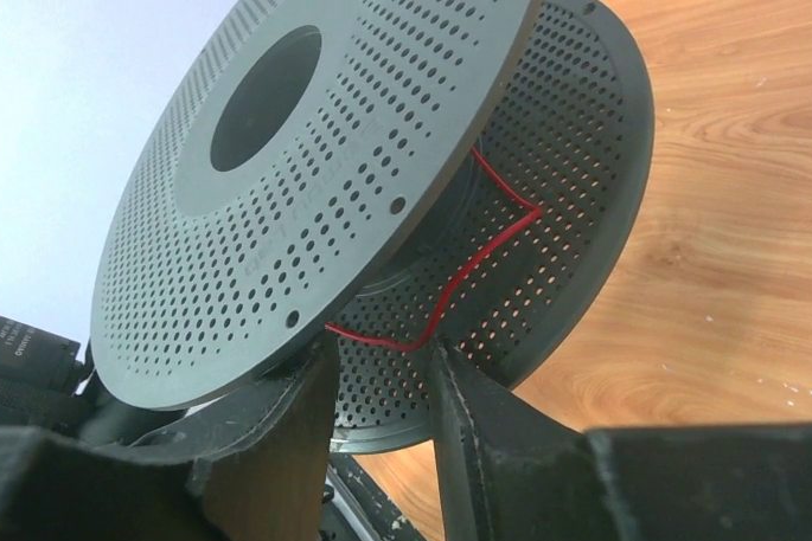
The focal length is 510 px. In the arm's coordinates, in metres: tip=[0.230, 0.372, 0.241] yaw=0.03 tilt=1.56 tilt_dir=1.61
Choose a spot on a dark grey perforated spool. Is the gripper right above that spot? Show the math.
Dark grey perforated spool: at (568, 135)
Where the gripper would land: (417, 357)
Error right in the image ≈ 0.064 m
Error up in the image ≈ 0.047 m
Image right, in the arm's axes = (cos(yaw), sin(yaw)) = (cos(0.03), sin(0.03)) = (1.000, 0.030)
Image up, in the arm's axes = (-sin(yaw), cos(yaw)) = (-0.030, 1.000)
Move = error right × image right + error up × image up = 0.064 × (1.000, 0.030) + 0.047 × (-0.030, 1.000) = (0.063, 0.049) m
Goal = tip + move = (0.230, 0.372) + (0.063, 0.049) = (0.293, 0.421) m
Distance to move = √(0.063² + 0.049²) = 0.080 m
Lined up (within 0.02 m)? 0.080 ≥ 0.02, so no
